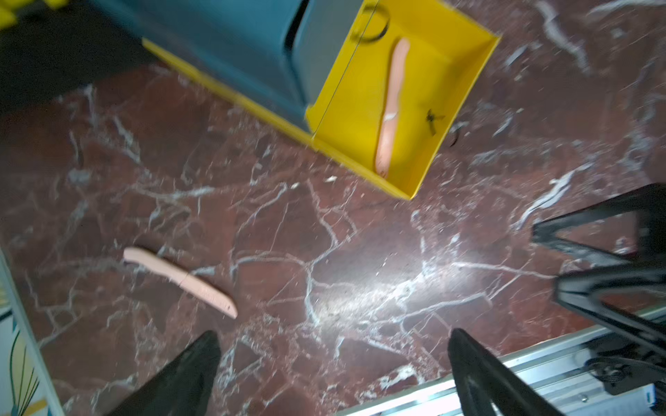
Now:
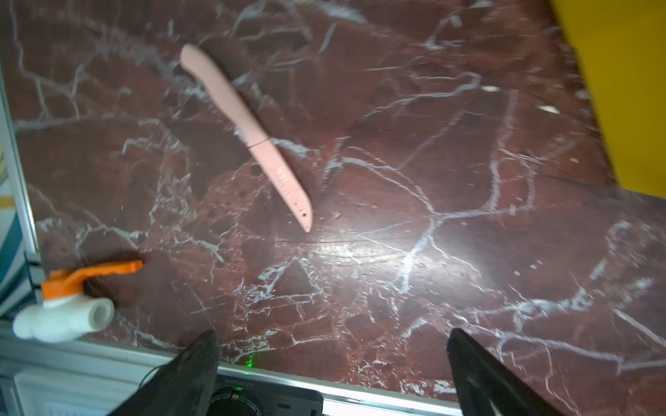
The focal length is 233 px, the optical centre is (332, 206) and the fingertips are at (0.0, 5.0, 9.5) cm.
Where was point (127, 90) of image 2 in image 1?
[101, 288]
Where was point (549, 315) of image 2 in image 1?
[417, 289]
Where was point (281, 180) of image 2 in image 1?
[206, 294]
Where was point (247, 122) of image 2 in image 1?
[173, 270]
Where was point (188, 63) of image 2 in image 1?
[128, 257]
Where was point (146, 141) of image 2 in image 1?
[120, 312]
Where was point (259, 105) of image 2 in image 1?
[177, 258]
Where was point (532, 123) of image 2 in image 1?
[327, 189]
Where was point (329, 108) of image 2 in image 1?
[216, 238]
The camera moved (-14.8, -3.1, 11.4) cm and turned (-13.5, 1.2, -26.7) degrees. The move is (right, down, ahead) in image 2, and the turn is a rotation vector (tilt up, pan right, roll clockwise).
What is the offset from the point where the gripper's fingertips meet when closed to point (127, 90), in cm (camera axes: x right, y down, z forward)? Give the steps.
In image 1: (101, 288)
Lens distortion: small
With the camera's turn undone = (101, 288) rotated by (13.5, -1.2, 26.7) degrees = (91, 119)
Parallax in x = 91 - 127 = -36 px
Pixels from centre = 91 - 332 = -241 px
Depth = (focal length * move right - pixels from centre * move ahead) / parallax = (233 * (-14.8) - (-241) * 11.4) / (-36) = (-3448.4 - (-2747.4)) / (-36) = -701 / (-36) = 19.5 cm
Right of the camera: about -17.2 cm
Down from the camera: about -9.1 cm
From the fingertips = (right, down, depth) - fingertips = (-17.2, -9.1, 19.5) - (0.0, 5.0, 9.5) = (-17.2, -14.1, 10.0) cm
Would closing now pinch that exact spot? no
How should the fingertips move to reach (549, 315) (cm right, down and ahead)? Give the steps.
In image 1: (417, 289)
Lens distortion: small
With the camera's turn undone = (417, 289) rotated by (13.5, -1.2, 26.7) degrees = (375, 258)
Parallax in x = 375 - 549 = -174 px
Pixels from centre = 375 - 332 = 43 px
Depth = (focal length * move right - pixels from centre * move ahead) / parallax = (233 * (-14.8) - 43 * 11.4) / (-174) = (-3448.4 - 490.2) / (-174) = -3938.6 / (-174) = 22.6 cm
Right of the camera: about 21.1 cm
Down from the camera: about 9.9 cm
From the fingertips = (right, down, depth) - fingertips = (21.1, 9.9, 22.6) - (0.0, 5.0, 9.5) = (21.1, 4.9, 13.1) cm
Would closing now pinch that exact spot? no
